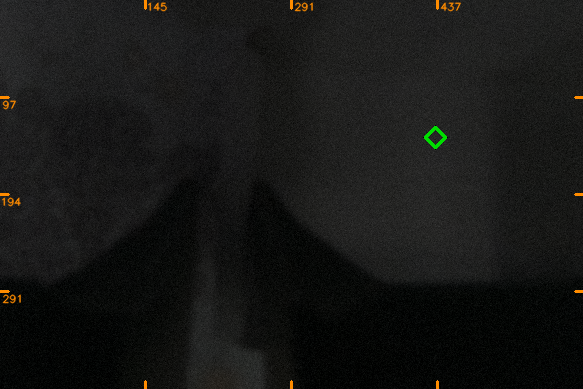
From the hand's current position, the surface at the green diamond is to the right.
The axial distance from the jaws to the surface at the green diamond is 0.01 m.
